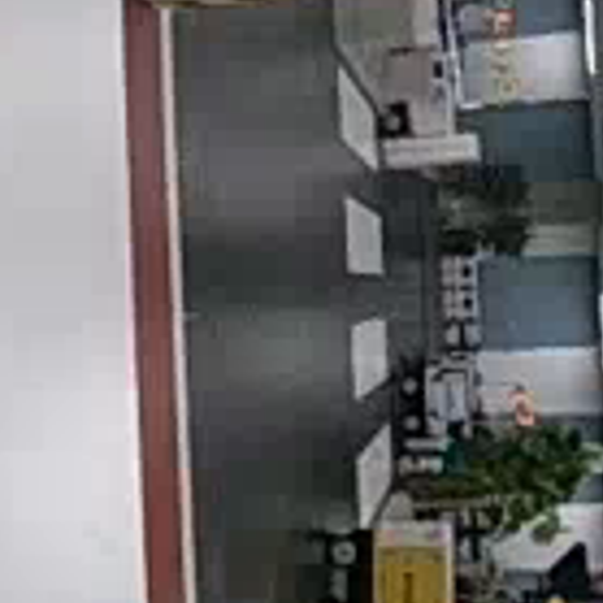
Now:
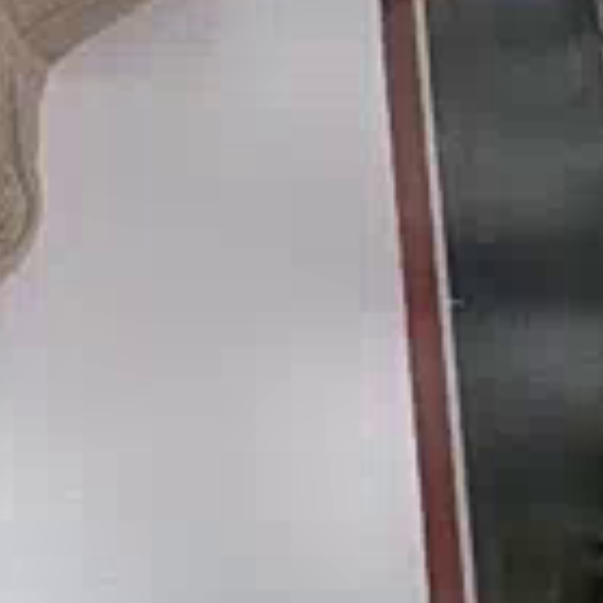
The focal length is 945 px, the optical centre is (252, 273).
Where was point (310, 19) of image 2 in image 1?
[52, 167]
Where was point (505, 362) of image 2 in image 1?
[234, 359]
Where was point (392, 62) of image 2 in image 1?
[137, 73]
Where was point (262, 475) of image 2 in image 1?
out of view
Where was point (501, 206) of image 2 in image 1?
[235, 211]
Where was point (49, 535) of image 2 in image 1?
out of view
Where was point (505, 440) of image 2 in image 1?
[231, 435]
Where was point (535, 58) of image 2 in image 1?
[274, 71]
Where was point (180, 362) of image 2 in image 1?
out of view
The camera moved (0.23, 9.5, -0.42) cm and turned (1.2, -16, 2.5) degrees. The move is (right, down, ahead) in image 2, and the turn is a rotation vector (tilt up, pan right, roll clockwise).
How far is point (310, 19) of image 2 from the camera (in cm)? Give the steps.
In image 1: (52, 167)
Lens distortion: small
Without the rotation = (52, 167) rotated by (-1.2, 16, -2.5) degrees = (315, 192)
Disparity in y = 192 - 19 = 173 px
Pixels from centre = 192 - 273 = -81 px
Depth = (focal length * move down - pixels from centre * move ahead) / disparity = (945 * 9.5 - (-81) * (-0.42)) / 173 = (8977.5 - 34.02) / 173 = 8943.48 / 173 = 51.7 cm
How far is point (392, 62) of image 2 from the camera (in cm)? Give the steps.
In image 1: (137, 73)
Lens distortion: small
Without the rotation = (137, 73) rotated by (-1.2, 16, -2.5) degrees = (394, 92)
Disparity in y = 92 - 62 = 30 px
Pixels from centre = 92 - 273 = -181 px
Depth = (focal length * move down - pixels from centre * move ahead) / disparity = (945 * 9.5 - (-181) * (-0.42)) / 30 = (8977.5 - 76.02) / 30 = 8901.48 / 30 = 296.7 cm
